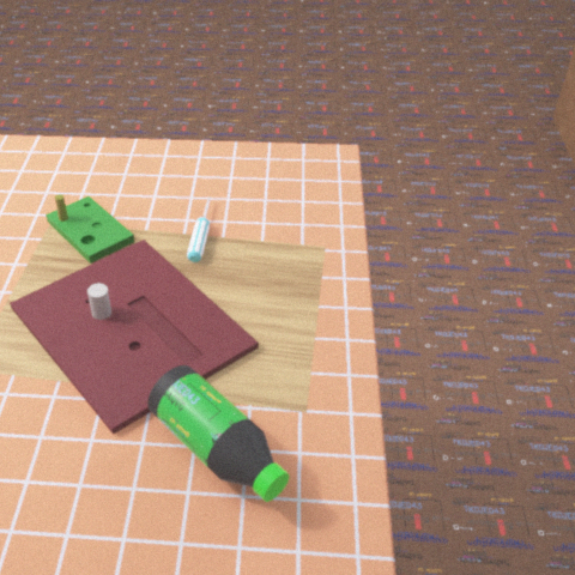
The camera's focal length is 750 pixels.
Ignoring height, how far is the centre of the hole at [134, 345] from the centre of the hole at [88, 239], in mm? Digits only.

187

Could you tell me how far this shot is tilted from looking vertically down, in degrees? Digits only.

47

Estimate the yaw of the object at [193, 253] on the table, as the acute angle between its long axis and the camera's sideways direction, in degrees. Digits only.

86

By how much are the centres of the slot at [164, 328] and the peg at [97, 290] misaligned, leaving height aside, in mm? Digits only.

74

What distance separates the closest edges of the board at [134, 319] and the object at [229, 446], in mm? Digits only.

8

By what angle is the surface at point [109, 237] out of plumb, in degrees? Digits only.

89

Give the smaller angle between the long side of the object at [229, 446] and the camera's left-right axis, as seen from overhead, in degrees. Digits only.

45

